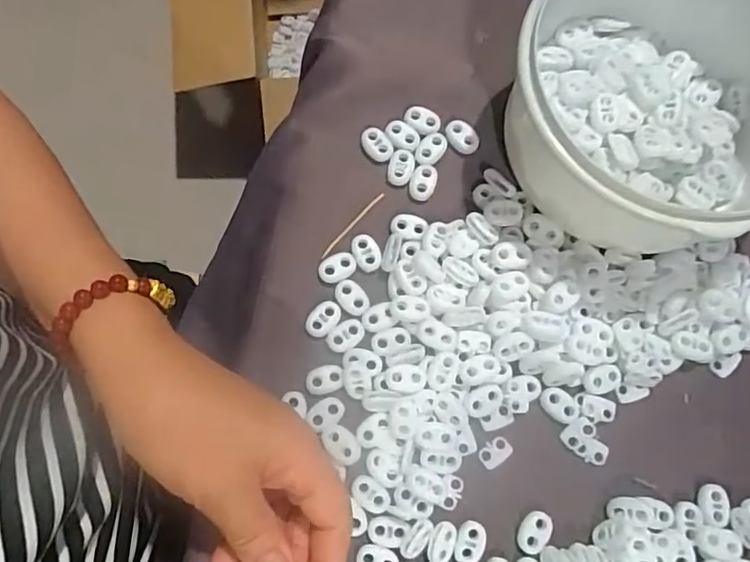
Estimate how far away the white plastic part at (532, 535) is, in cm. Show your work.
Opposite edges: (534, 511), (534, 555)
True span ≈ 2.3 cm
Apparent span = 555 − 511 = 44 px
Focal length ≈ 560 px
Depth = focal length × true span / apparent span = 560 × 2.3 / 44 = 29.3 cm
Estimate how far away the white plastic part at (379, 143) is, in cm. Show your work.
Opposite edges: (362, 131), (390, 158)
True span ≈ 2.3 cm
Apparent span = √((390 − 362)² + (158 − 131)²) = 39 px
Depth = focal length × true span / apparent span = 560 × 2.3 / 39 = 33.0 cm
